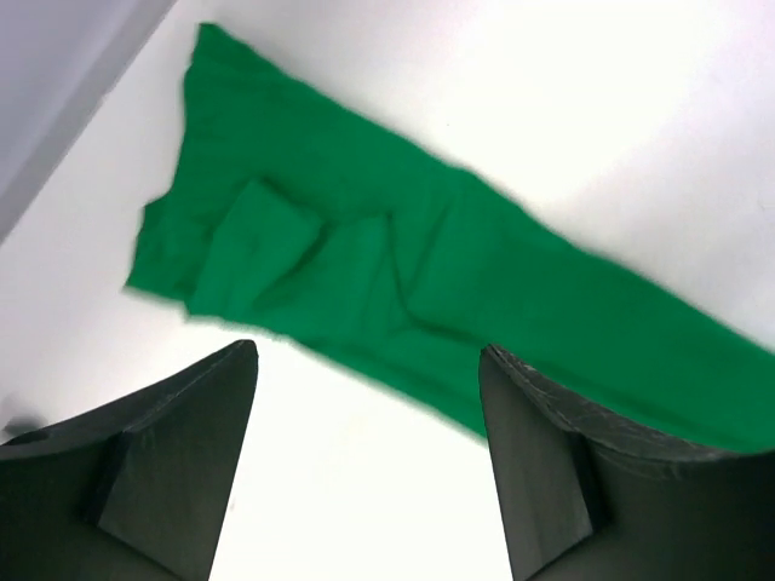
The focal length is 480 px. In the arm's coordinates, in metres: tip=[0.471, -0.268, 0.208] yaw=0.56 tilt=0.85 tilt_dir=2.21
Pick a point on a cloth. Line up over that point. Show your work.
Cloth: at (308, 226)
Where the gripper would land: (399, 311)
Error right in the picture ≈ -0.065 m
Error up in the picture ≈ 0.060 m
Picture right, in the arm's axes = (cos(yaw), sin(yaw)) = (cos(0.56), sin(0.56)) = (0.847, 0.531)
Picture up, in the arm's axes = (-sin(yaw), cos(yaw)) = (-0.531, 0.847)
Move = error right × picture right + error up × picture up = -0.065 × (0.847, 0.531) + 0.060 × (-0.531, 0.847) = (-0.087, 0.016) m
Goal = tip + move = (0.471, -0.268) + (-0.087, 0.016) = (0.384, -0.252) m
Distance to move = √((-0.087)² + 0.016²) = 0.088 m
Lined up to begin with (within 0.02 m)? 0.088 ≥ 0.02, so no
